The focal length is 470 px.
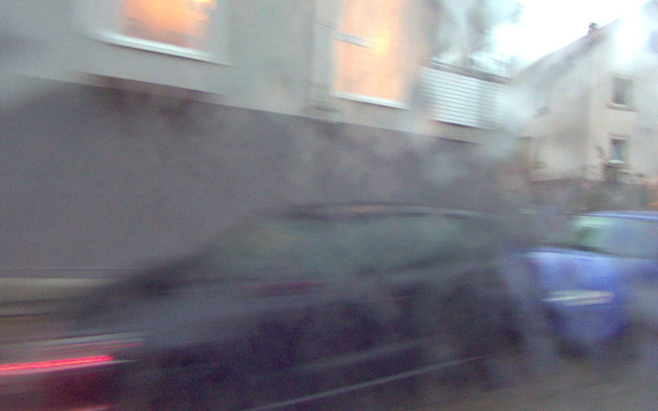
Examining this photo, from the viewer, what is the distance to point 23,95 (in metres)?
6.17

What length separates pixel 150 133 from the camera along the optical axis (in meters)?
6.64

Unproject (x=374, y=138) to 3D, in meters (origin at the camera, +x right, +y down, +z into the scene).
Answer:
(0.77, -1.06, 7.75)

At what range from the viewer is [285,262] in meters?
2.99

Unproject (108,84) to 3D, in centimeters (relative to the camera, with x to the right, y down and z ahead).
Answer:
(-284, -152, 637)

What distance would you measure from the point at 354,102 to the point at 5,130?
4.70 metres

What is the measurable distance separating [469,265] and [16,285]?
5.41 meters

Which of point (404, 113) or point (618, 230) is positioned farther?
point (404, 113)

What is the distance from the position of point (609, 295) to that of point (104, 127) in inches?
248

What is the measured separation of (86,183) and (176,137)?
125 cm

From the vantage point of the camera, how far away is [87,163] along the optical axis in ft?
21.0

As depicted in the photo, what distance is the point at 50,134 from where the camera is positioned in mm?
6279

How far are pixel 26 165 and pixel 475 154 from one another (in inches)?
276

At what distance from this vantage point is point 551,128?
2170 centimetres

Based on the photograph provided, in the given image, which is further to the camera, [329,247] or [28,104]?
[28,104]

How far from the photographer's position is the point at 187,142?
679 cm

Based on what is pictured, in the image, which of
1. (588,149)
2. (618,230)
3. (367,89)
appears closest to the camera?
(618,230)

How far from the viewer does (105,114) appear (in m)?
6.50

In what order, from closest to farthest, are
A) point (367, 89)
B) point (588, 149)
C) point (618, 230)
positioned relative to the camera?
point (618, 230), point (367, 89), point (588, 149)

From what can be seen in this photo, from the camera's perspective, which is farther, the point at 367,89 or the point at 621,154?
the point at 621,154

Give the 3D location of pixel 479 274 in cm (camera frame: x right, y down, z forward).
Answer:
(118, 52, 359)

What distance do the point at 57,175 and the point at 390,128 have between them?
4.85 m

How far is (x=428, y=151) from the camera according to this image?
838cm
